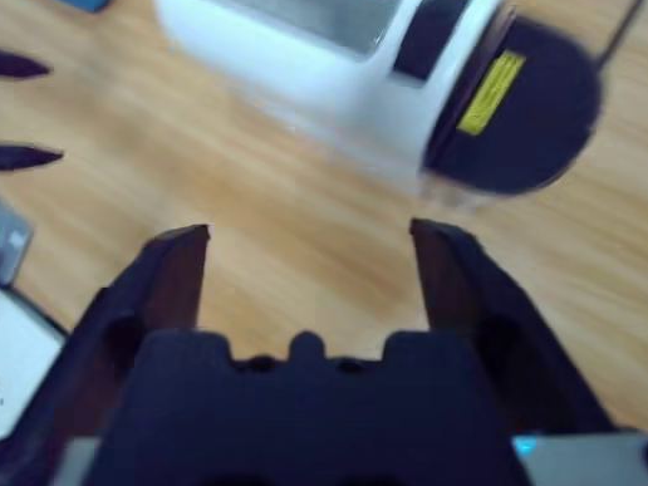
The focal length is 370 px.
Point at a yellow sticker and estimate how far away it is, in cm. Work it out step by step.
Location: (502, 73)
Endpoints: (467, 132), (514, 52)
Size in pixels = √((514 - 467)² + (132 - 52)²) = 93 px
Physical size ≈ 5.2 cm
Distance = focal length × physical size / size in pixels = 370 × 5.2 / 93 = 20.7 cm
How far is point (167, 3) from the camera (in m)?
0.23
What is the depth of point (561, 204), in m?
0.35
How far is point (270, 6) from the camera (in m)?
0.20
